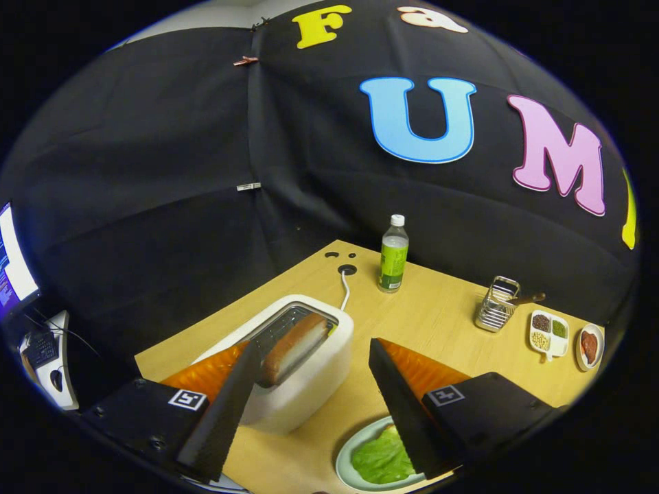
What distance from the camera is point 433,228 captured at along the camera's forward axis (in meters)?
0.619

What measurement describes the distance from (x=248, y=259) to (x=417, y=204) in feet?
2.253

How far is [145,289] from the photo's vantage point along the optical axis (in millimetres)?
567

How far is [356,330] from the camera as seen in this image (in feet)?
1.420

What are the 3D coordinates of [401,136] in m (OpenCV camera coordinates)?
(0.206, -0.358, 0.545)

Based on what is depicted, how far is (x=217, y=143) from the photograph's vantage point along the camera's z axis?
0.661 meters

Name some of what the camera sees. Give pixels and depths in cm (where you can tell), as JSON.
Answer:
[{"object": "toaster", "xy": [298, 384], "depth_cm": 17.4}, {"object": "plate", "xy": [344, 461]}, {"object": "bread slice", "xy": [295, 348], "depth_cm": 18.5}]

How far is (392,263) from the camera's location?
506 mm

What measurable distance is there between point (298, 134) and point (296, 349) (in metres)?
0.810

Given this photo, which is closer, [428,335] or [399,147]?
[428,335]

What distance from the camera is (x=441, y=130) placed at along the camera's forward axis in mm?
466

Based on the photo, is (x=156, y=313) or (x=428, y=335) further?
(x=156, y=313)

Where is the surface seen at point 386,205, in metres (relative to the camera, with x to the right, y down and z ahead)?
(0.181, -0.150, 0.682)

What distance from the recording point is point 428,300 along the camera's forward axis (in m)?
0.506

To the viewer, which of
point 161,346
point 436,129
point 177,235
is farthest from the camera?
point 177,235

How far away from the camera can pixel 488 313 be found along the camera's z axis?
383 millimetres

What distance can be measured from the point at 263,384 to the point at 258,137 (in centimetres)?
89.5

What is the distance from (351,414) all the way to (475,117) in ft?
2.514
